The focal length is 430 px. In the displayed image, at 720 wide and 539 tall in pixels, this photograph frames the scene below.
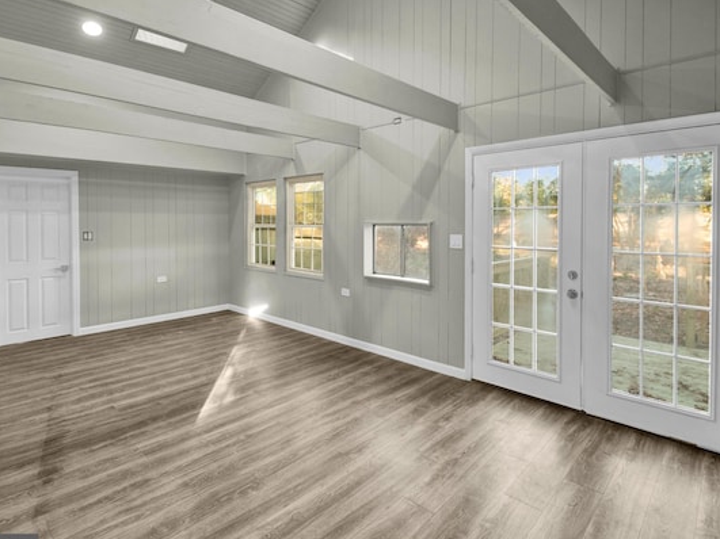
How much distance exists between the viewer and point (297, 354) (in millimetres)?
4908

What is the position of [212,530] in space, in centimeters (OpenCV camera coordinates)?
(-70, 124, 206)

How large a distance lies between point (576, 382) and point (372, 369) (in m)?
1.91

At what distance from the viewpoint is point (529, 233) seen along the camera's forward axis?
11.6 feet

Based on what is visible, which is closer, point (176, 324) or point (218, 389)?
point (218, 389)

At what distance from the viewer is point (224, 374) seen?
14.0 ft

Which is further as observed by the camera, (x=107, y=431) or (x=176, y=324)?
(x=176, y=324)

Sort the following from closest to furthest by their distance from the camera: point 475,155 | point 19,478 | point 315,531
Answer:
point 315,531 < point 19,478 < point 475,155

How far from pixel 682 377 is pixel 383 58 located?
400 centimetres

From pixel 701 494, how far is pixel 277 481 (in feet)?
7.62

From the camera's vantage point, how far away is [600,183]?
10.2 ft

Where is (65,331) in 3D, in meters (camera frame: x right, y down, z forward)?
(-3.89, 0.82, 5.91)

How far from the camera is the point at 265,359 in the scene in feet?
15.5

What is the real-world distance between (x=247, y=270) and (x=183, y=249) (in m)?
1.02

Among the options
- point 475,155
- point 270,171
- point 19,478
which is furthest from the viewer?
point 270,171

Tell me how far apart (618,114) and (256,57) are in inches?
98.4

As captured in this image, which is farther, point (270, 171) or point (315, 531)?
point (270, 171)

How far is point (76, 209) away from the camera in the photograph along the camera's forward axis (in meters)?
5.82

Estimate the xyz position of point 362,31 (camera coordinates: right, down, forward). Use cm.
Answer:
(4, -266, 489)

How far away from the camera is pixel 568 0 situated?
10.7 ft

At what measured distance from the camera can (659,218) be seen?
285cm

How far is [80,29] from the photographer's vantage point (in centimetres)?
489

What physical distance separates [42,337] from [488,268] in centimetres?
560
